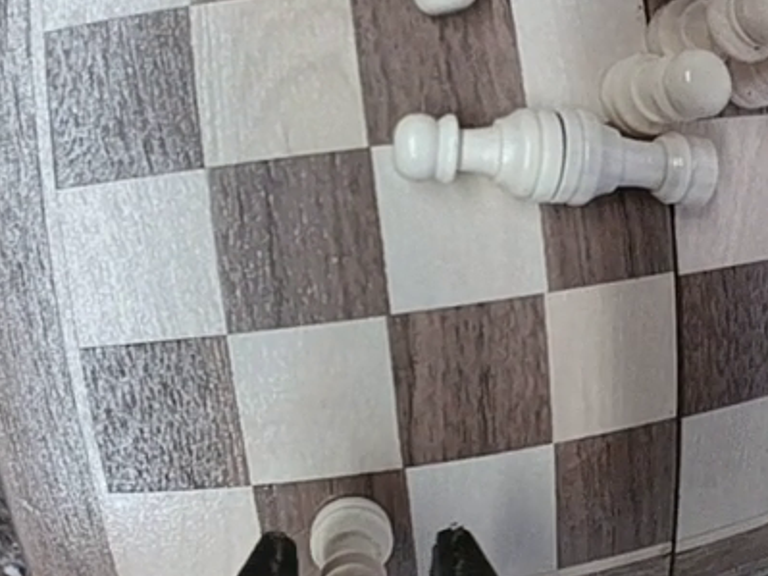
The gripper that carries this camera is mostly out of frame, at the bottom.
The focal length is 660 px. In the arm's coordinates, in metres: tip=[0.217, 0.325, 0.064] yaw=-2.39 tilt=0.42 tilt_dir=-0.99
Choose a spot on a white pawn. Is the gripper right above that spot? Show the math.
White pawn: pixel (349, 555)
Spot straight below the gripper: (362, 540)
Offset right in the picture ≈ -0.002 m
Offset up in the picture ≈ -0.004 m
Picture right, in the arm's axes = (cos(yaw), sin(yaw)) = (cos(-2.39), sin(-2.39)) = (-0.731, -0.683)
Picture up, in the arm's axes = (-sin(yaw), cos(yaw)) = (0.683, -0.731)
Move = offset right × picture right + offset up × picture up = -0.002 × (-0.731, -0.683) + (-0.004) × (0.683, -0.731) = (-0.001, 0.004) m
New position = tip + move = (0.217, 0.325) + (-0.001, 0.004) = (0.216, 0.329) m
Distance to move = √((-0.001)² + 0.004²) = 0.004 m
Lined up (within 0.02 m)? 0.004 < 0.02, so yes
